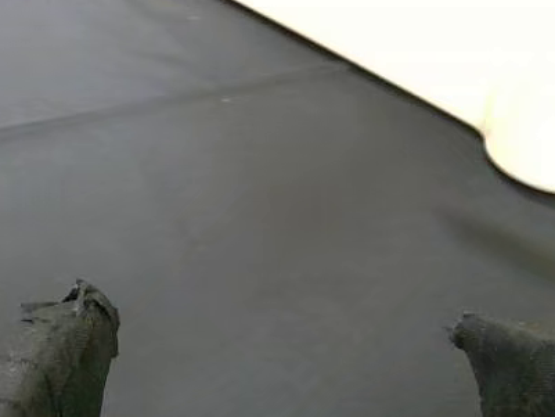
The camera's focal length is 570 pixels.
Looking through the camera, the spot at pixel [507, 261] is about 21.2 cm away.
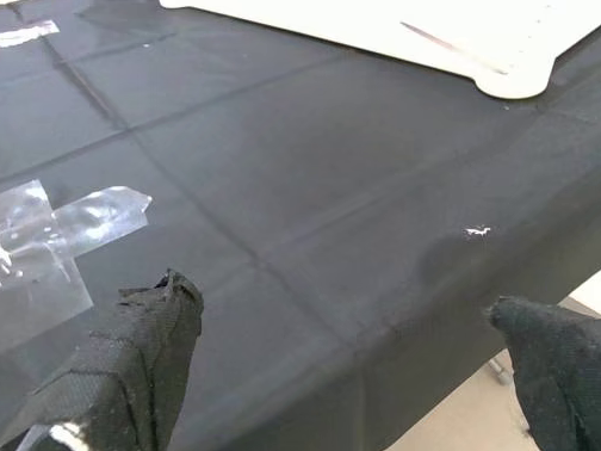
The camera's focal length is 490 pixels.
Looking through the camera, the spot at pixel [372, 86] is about 39.3 cm away.
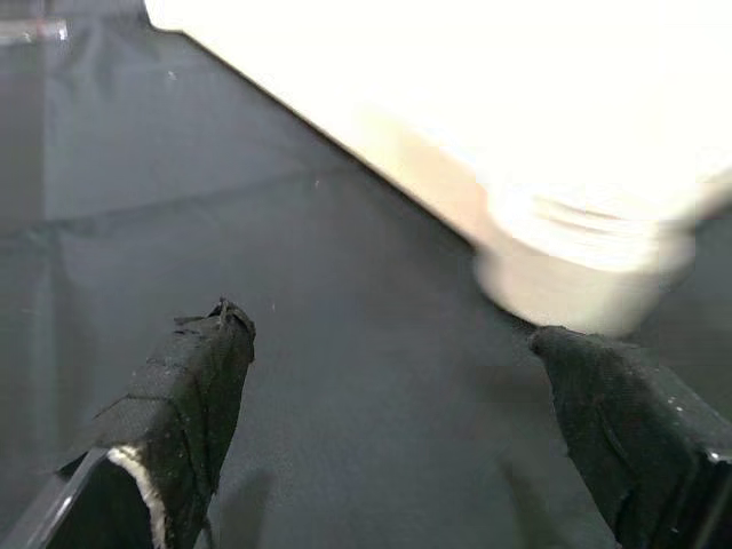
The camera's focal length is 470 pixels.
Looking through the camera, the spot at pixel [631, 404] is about 7.1 cm away.
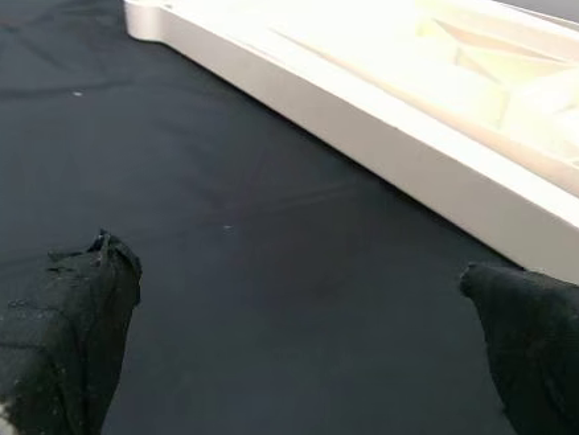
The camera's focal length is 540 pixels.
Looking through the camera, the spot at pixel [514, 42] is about 49.9 cm away.
